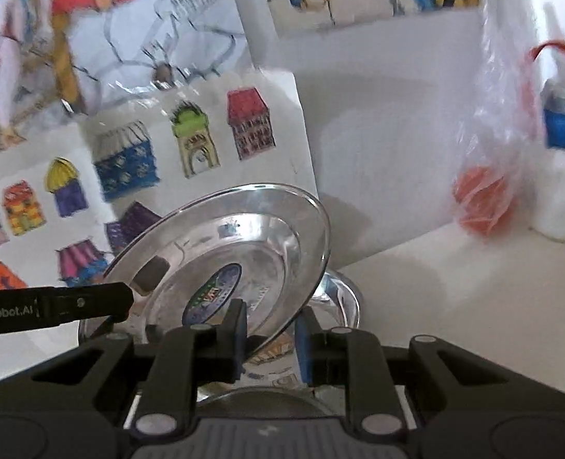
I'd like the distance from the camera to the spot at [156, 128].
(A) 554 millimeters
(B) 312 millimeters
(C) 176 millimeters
B
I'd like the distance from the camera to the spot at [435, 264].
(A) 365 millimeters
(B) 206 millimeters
A
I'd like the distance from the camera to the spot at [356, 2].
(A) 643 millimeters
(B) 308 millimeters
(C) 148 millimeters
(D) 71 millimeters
B
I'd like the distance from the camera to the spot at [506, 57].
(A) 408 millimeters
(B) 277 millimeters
B
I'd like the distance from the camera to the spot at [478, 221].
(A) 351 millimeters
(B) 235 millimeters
A
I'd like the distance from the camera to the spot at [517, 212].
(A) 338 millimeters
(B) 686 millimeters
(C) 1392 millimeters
A
